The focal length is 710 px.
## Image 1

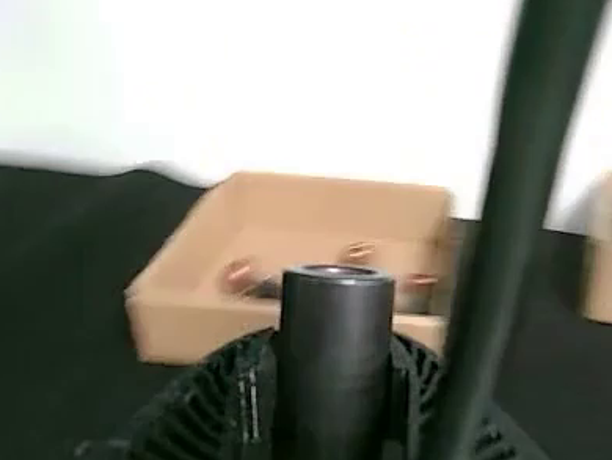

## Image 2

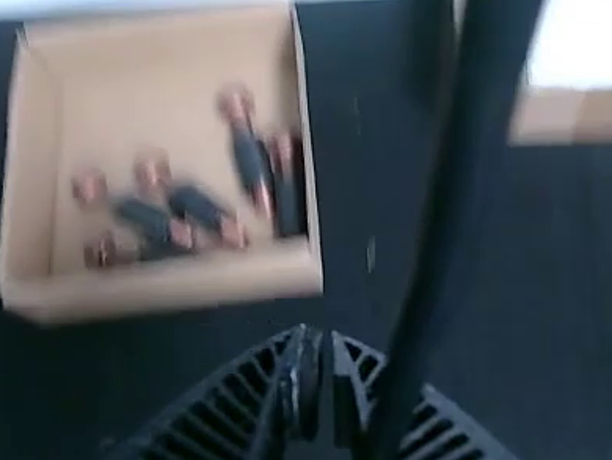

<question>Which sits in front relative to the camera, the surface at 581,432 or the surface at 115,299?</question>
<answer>surface at 581,432</answer>
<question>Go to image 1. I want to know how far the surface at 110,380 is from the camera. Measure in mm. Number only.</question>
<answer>370</answer>
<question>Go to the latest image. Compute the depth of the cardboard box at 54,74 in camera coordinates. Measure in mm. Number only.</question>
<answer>448</answer>
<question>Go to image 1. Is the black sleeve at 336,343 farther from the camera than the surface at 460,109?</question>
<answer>No.</answer>
